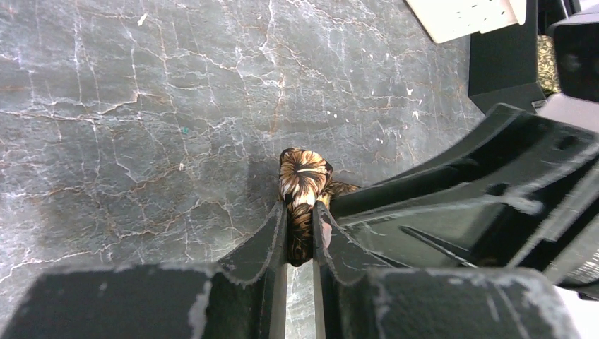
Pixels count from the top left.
Q1. The surface at (239,102) — depth? Report lengths in centimeters. No need to be exact.
A1. 18

Q2. farther from camera: the surface at (267,231) or the surface at (127,305)?
A2. surface at (267,231)

Q3. Camera distance of the surface at (54,114)? Report lengths in centimeters. No need to be exact.
A3. 12

Q4. If I'm looking through this camera, how far away is the surface at (42,62)? Report lengths in centimeters. No need to be exact.
A4. 12

